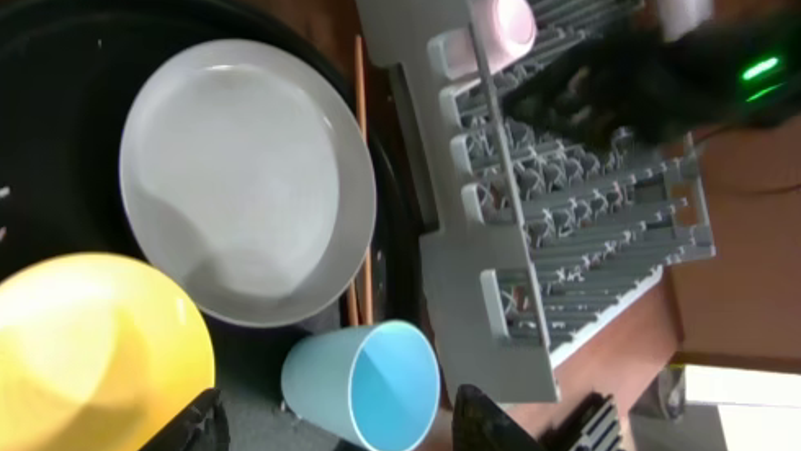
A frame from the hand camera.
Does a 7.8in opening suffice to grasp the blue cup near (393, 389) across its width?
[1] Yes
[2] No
[1]
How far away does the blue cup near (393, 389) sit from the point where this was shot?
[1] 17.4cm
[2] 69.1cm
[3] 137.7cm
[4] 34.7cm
[4]
